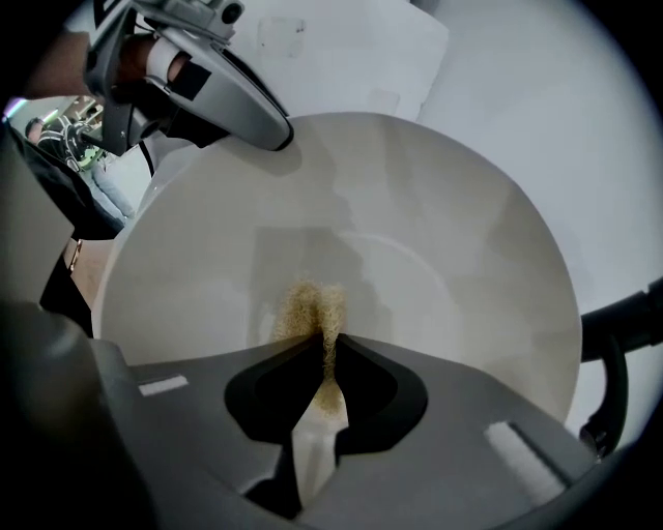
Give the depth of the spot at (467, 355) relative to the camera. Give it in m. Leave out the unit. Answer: 0.099
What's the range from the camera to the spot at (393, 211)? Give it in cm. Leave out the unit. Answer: 12.5
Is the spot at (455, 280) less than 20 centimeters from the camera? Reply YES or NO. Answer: YES.
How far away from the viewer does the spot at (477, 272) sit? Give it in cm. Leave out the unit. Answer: 10.8
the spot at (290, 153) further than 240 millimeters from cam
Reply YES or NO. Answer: NO.
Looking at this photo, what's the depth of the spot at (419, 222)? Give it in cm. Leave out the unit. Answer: 12.4
